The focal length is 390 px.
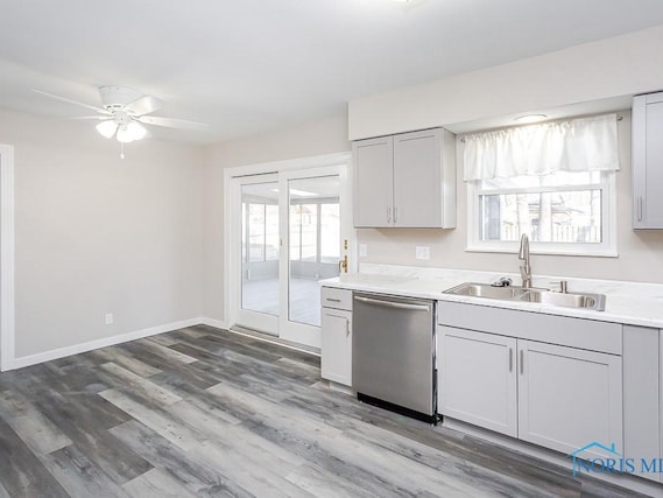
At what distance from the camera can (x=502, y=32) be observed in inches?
91.0

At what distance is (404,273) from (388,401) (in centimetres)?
115

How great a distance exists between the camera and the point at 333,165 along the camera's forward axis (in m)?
4.03

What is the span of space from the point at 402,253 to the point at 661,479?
2.20 m

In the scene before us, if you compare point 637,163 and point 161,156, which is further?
point 161,156

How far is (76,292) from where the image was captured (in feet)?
13.6

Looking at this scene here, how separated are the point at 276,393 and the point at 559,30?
10.3 ft

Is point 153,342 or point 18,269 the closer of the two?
point 18,269

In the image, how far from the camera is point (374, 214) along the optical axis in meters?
3.42

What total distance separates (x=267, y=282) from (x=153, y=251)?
58.2 inches

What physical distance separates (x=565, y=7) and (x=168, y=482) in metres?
3.28

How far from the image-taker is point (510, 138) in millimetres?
3010

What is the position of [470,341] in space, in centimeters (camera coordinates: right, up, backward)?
(89, -59, -255)

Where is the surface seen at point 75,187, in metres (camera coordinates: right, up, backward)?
(-2.72, 0.65, -4.08)

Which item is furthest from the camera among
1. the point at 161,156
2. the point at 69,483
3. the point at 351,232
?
the point at 161,156

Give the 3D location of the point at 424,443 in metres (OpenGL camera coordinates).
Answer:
(0.59, -1.23, -2.49)

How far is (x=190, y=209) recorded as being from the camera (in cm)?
524

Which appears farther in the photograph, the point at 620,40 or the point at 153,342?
the point at 153,342

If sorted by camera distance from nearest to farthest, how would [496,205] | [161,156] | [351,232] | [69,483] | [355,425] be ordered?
1. [69,483]
2. [355,425]
3. [496,205]
4. [351,232]
5. [161,156]

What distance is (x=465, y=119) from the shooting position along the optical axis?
290 cm

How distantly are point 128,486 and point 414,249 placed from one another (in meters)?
2.67

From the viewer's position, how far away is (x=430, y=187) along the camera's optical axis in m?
3.12

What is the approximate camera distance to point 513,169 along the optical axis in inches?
118
